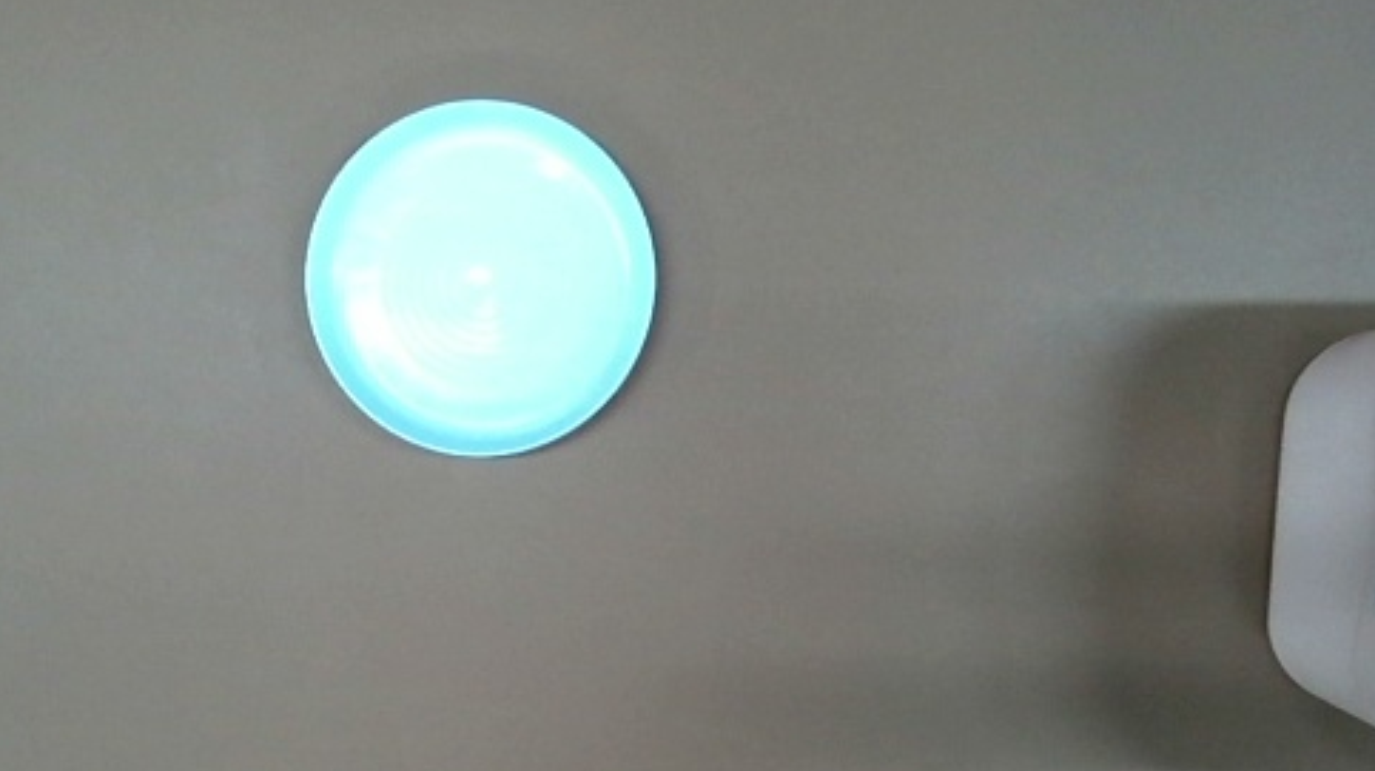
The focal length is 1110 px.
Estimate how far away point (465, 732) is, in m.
0.62
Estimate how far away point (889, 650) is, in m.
0.61
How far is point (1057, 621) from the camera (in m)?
0.60
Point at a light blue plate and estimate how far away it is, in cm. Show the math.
Pixel: (482, 248)
Edge pixels: (479, 100), (479, 456)
Apparent size = 456 - 100 = 356 px
Actual size: about 18.6 cm
Depth = focal length * actual size / apparent size = 1110 * 18.6 / 356 = 58.0 cm
